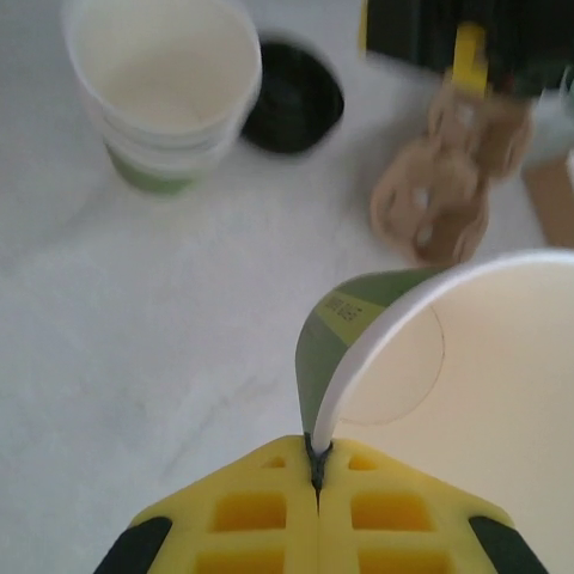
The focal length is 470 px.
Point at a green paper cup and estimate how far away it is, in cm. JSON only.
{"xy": [191, 54], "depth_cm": 26.2}
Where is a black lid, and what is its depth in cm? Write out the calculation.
Position in the image: (300, 104)
Edge pixels: (286, 153), (307, 51)
Apparent size = √((307 − 286)² + (153 − 51)²) = 104 px
Actual size ≈ 8.5 cm
Distance from the camera = focal length × actual size / apparent size = 470 × 8.5 / 104 = 38.4 cm
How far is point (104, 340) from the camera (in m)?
0.340
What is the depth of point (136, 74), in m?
0.275
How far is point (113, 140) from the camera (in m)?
0.252
